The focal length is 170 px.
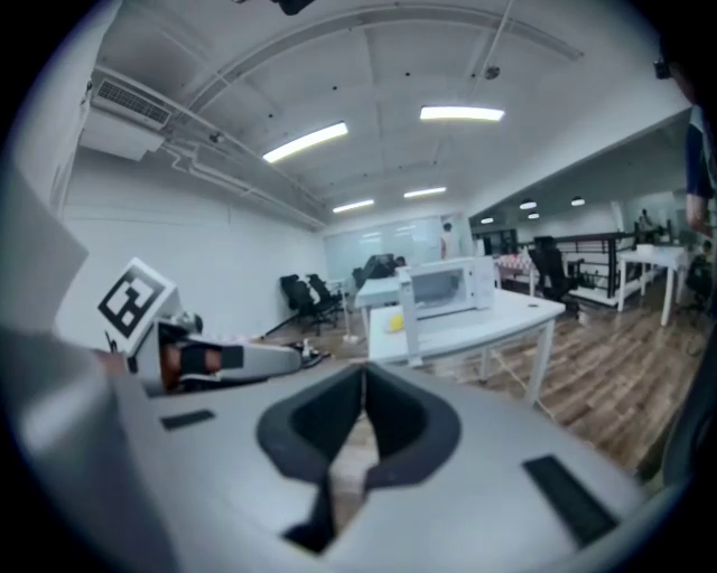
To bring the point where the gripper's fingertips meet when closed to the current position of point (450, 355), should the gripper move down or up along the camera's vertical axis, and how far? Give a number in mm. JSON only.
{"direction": "down", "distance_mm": 212}

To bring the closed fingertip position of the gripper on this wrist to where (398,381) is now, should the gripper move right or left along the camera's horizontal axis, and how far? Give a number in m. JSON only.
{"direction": "right", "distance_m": 0.025}

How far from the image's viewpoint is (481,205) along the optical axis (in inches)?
166.93

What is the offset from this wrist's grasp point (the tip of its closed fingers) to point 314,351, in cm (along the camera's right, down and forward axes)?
(-61.0, 84.2, 190.1)

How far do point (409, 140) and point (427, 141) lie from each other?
490mm

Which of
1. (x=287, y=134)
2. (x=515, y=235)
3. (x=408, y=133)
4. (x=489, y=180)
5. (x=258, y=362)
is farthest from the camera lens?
(x=515, y=235)

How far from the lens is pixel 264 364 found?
0.114 meters

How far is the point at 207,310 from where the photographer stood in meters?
1.962

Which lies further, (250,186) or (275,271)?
(275,271)

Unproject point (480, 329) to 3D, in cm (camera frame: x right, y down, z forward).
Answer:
(45.0, 18.5, 56.0)

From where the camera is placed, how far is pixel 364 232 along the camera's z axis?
5.741 m

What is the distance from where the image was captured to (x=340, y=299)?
386.8cm

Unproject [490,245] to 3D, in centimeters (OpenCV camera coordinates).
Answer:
(301.7, -85.5, 341.0)

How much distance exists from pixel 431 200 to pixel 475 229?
195.3cm

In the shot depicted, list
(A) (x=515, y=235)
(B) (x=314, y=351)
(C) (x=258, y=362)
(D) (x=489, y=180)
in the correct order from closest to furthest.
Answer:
(C) (x=258, y=362) → (B) (x=314, y=351) → (D) (x=489, y=180) → (A) (x=515, y=235)

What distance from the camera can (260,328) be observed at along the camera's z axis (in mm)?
2916

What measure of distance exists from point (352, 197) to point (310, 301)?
4.018m

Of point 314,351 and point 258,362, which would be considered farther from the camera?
point 314,351

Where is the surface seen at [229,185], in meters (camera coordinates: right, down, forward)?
(-2.168, -1.567, 2.092)

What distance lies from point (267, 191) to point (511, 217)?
21.918 feet

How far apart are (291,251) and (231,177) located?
8.268 feet

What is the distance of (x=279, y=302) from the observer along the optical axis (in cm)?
359.4

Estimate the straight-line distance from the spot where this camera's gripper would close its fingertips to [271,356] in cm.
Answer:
7.0

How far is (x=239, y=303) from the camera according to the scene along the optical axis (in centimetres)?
255.7

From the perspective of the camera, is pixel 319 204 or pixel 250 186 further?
pixel 319 204

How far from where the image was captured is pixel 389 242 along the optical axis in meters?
5.689

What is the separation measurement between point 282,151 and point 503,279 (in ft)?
17.194
